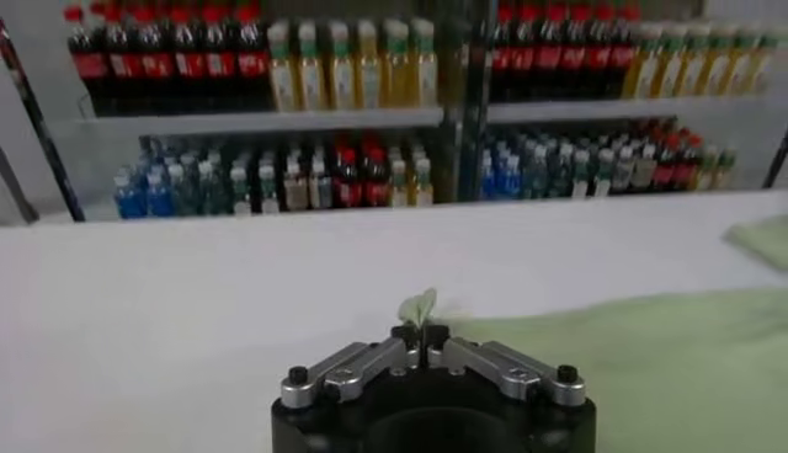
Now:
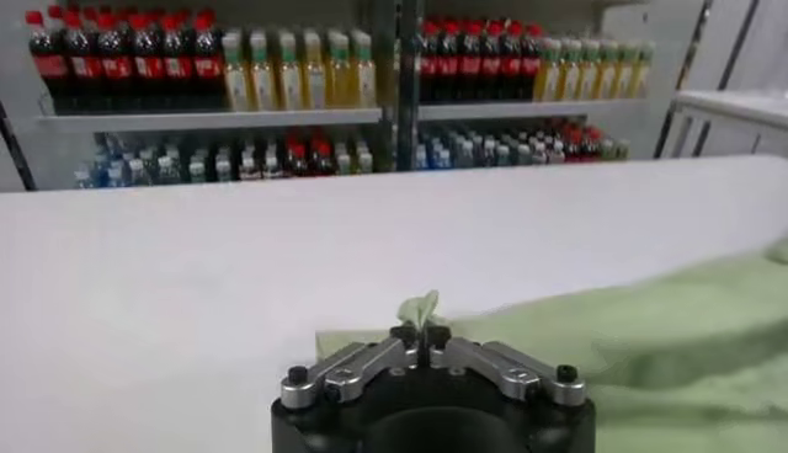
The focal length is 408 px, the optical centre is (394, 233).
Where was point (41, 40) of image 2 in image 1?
[80, 37]
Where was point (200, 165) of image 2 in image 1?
[241, 171]
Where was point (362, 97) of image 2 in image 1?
[422, 96]
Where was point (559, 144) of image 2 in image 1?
[650, 150]
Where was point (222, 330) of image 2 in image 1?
out of view
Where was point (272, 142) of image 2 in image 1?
[320, 144]
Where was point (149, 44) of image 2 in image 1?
[190, 40]
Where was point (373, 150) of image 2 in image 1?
[431, 155]
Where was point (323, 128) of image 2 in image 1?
[376, 131]
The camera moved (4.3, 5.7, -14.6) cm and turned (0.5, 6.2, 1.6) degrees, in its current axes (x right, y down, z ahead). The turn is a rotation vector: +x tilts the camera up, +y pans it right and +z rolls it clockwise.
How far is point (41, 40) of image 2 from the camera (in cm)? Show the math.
Same point in image 1: (80, 37)
Lens distortion: small
With the camera's turn undone = (80, 37) rotated by (-0.5, -6.2, -1.6) degrees = (-1, 33)
Shift in x = -1 − 41 = -42 px
Pixels from centre = -1 − 394 = -395 px
Depth = (focal length × move right − pixels from centre × move ahead) / shift = (408 × 4.3 − (-395) × (-14.6)) / (-42) = (1754.4 − 5767) / (-42) = -4012.6 / (-42) = 95.5 cm
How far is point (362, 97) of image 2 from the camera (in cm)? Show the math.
Same point in image 1: (422, 96)
Lens distortion: small
With the camera's turn undone = (422, 96) rotated by (-0.5, -6.2, -1.6) degrees = (374, 100)
Shift in x = 374 − 362 = 12 px
Pixels from centre = 374 − 394 = -20 px
Depth = (focal length × move right − pixels from centre × move ahead) / shift = (408 × 4.3 − (-20) × (-14.6)) / 12 = (1754.4 − 292) / 12 = 1462.4 / 12 = 121.9 cm
